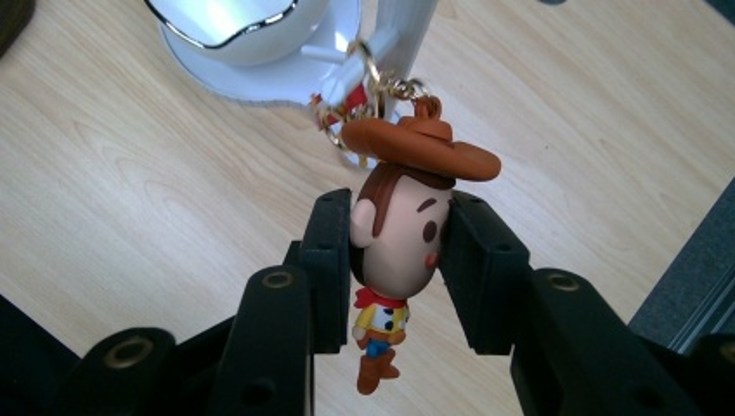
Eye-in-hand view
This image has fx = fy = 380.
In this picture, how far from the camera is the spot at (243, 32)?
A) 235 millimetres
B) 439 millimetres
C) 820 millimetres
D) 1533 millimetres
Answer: A) 235 millimetres
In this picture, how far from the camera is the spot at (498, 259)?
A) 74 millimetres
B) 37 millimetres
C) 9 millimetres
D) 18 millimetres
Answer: A) 74 millimetres
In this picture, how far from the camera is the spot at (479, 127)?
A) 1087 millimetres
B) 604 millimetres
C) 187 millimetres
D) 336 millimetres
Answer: D) 336 millimetres
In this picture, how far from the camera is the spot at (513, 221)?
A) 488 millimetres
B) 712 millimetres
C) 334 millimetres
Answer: C) 334 millimetres
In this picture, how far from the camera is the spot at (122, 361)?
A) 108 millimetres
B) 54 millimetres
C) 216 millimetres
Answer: B) 54 millimetres
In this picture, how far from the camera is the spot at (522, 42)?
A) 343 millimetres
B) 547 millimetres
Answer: A) 343 millimetres
